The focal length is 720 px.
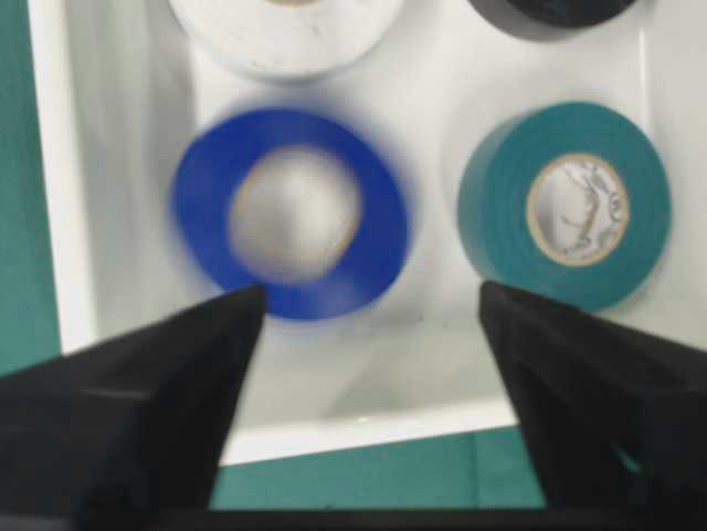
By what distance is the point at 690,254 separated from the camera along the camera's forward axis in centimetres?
25.2

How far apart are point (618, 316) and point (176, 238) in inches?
6.32

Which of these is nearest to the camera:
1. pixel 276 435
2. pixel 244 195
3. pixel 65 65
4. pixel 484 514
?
pixel 484 514

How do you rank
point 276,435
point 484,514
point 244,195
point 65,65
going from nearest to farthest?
1. point 484,514
2. point 65,65
3. point 276,435
4. point 244,195

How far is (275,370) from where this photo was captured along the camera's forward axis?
9.29 inches

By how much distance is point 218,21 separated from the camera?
0.215m

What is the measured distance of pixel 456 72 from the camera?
24.9 cm

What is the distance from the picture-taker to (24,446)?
80 mm

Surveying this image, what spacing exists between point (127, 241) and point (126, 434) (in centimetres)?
13.5

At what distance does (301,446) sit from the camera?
207 millimetres

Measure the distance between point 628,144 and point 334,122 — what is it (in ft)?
0.334

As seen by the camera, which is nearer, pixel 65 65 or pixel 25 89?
pixel 65 65

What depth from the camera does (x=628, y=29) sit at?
25.8cm

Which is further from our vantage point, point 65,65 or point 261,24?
point 261,24

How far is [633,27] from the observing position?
25.8 cm

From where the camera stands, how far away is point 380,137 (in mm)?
245

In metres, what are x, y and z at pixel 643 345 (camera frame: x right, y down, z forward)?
(0.043, 0.010, 0.104)

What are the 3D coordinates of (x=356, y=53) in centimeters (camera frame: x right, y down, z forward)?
(0.2, -6.9, 22.4)

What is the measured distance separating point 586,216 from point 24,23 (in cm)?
19.6

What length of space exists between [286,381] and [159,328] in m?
0.115

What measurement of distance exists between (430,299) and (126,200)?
0.108 metres

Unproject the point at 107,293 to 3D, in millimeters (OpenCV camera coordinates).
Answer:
(-66, 5, 195)

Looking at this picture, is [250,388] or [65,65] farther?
[250,388]
